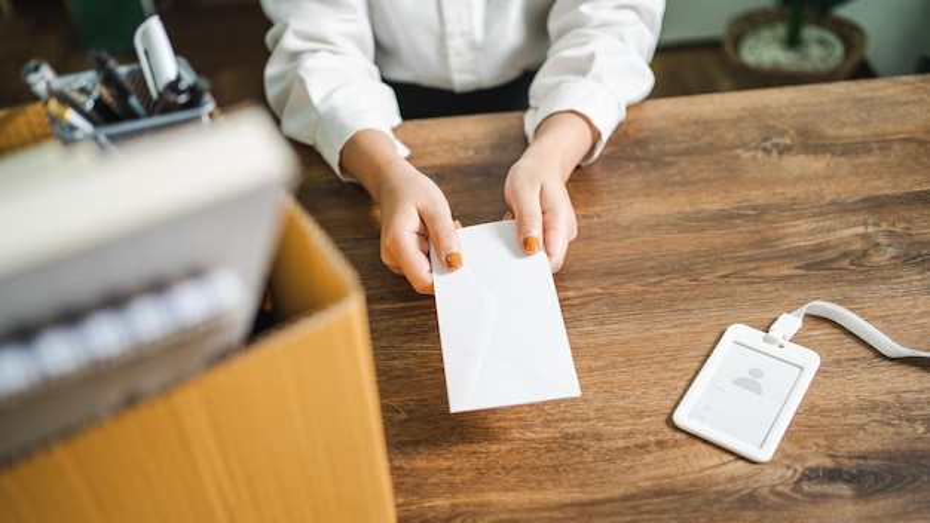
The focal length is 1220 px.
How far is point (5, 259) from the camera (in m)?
0.563
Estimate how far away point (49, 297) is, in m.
0.582
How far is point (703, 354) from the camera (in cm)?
94.3
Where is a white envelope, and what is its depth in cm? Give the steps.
Pixel: (501, 324)
Edges: (480, 225), (519, 403)
Size in the image = √((519 - 480)² + (403 - 225)²) = 182 px
Physical size ≈ 14.1 cm
Depth = focal length · physical size / size in the image = 1220 · 14.1 / 182 = 94.5 cm
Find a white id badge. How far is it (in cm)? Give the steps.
Pixel: (748, 392)
Edges: (698, 436), (800, 345)
Size in the image = √((800 - 698)² + (436 - 345)²) = 137 px
Physical size ≈ 10.2 cm
Depth = focal length · physical size / size in the image = 1220 · 10.2 / 137 = 90.8 cm
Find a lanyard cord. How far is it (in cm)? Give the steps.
Pixel: (844, 321)
Edges: (779, 317), (929, 352)
Size in the image = √((929 - 779)² + (352 - 317)²) = 154 px
Physical size ≈ 12.0 cm
Depth = focal length · physical size / size in the image = 1220 · 12.0 / 154 = 95.1 cm
